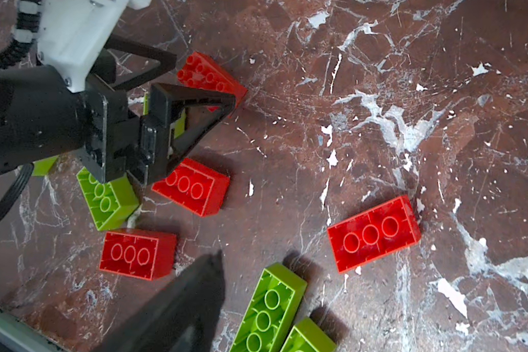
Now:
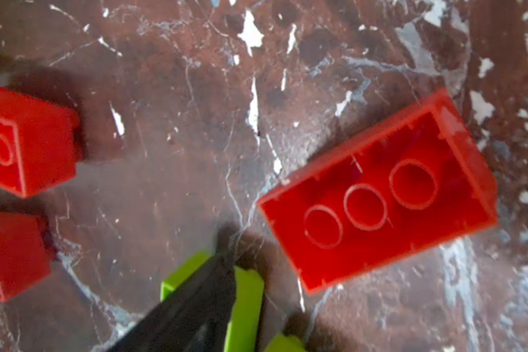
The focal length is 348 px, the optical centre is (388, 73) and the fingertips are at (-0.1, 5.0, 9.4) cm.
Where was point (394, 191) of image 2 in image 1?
[382, 229]
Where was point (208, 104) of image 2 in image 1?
[302, 187]
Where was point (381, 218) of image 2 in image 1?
[376, 240]
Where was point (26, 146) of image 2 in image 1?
[212, 191]
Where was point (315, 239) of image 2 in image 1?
[347, 248]
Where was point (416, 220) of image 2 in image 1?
[389, 242]
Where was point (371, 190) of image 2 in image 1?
[374, 227]
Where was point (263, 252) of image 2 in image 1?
[308, 269]
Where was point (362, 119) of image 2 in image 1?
[372, 203]
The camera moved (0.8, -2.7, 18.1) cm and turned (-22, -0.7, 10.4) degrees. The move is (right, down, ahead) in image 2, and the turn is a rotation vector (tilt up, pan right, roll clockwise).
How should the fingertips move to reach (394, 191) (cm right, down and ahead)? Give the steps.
In image 1: (382, 229)
Lens distortion: small, but non-square pixels can throw off triangulation
Depth by eye ~ 9.5 cm
Right of the camera ~ 0.2 cm
Down from the camera ~ 3.0 cm
From the fingertips = (right, down, depth) - fingertips = (0.2, 3.0, 9.5) - (-0.1, 5.0, 9.4) = (0.3, -2.0, 0.1) cm
Is that point where the fingertips would close? maybe
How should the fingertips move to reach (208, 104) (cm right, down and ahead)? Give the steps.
In image 1: (302, 187)
Lens distortion: small
Without the rotation = (302, 187) rotated by (22, 0.7, -10.4) degrees = (320, 62)
Disparity in x = 320 - 208 = 112 px
Pixels from centre = 320 - 388 = -68 px
Depth = (focal length * move right - pixels from centre * move ahead) / disparity = (348 * 0.8 - (-68) * 18.1) / 112 = (278.4 - (-1230.8)) / 112 = 1509.2 / 112 = 13.5 cm
Right of the camera = (x - centre x) * depth / focal length = (208 - 388) * 13.5 / 348 = -7.0 cm
Down from the camera = (y - centre y) * depth / focal length = (104 - 73) * 13.5 / 348 = 1.2 cm
From the fingertips = (right, down, depth) - fingertips = (-7.0, 1.2, 13.5) - (-0.1, 5.0, 9.4) = (-6.9, -3.8, 4.1) cm
Is that point where the fingertips would close? no
